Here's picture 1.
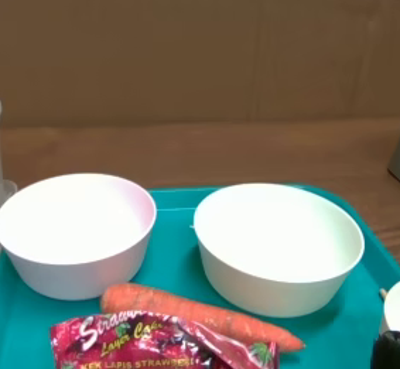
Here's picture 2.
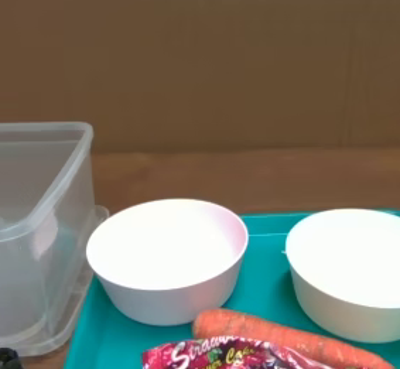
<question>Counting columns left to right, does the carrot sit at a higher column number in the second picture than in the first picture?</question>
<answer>Yes</answer>
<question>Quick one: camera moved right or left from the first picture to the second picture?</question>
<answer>Left</answer>
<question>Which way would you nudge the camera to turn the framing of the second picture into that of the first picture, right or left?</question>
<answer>Right</answer>
